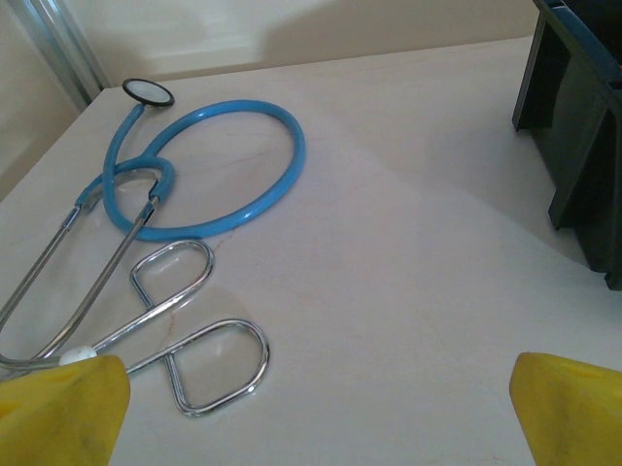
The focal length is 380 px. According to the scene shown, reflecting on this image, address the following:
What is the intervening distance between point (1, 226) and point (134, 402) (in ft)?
0.647

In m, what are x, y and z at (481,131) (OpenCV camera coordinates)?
(0.120, -0.071, 0.267)

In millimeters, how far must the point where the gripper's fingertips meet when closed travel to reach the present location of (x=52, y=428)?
55

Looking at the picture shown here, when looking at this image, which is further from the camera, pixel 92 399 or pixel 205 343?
pixel 205 343

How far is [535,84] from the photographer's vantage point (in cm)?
23.3

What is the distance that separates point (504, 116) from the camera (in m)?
0.275

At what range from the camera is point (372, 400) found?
0.509 ft

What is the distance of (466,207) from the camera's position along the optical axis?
0.220 metres

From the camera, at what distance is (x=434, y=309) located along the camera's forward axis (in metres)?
0.179

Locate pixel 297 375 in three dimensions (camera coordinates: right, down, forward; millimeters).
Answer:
(-6, 63, 167)

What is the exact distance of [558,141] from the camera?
0.213 metres

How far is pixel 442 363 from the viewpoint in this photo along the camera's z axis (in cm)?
16.1

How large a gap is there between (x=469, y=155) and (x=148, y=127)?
27.2cm

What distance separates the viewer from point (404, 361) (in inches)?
6.46

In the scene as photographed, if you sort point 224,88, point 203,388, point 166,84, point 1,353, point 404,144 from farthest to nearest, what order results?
point 166,84 → point 224,88 → point 404,144 → point 1,353 → point 203,388

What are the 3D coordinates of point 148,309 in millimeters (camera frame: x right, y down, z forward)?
(-86, 41, 201)

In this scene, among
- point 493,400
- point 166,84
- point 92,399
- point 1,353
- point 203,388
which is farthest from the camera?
point 166,84

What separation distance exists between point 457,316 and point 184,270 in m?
0.148

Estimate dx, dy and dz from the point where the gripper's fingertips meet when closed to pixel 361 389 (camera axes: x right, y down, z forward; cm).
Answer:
(1.9, 3.1, 6.5)

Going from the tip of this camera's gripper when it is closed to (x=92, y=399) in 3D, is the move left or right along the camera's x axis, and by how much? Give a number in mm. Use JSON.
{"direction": "left", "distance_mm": 49}

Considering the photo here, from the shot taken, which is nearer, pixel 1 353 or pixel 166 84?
pixel 1 353

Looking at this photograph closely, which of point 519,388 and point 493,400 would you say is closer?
point 519,388

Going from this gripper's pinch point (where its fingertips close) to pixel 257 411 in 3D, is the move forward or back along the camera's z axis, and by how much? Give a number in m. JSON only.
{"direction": "forward", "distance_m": 0.065}

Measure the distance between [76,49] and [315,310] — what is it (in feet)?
1.382

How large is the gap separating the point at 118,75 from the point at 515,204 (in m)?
0.447

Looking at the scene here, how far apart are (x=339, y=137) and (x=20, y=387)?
0.250m

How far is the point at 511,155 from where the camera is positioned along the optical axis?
0.803ft
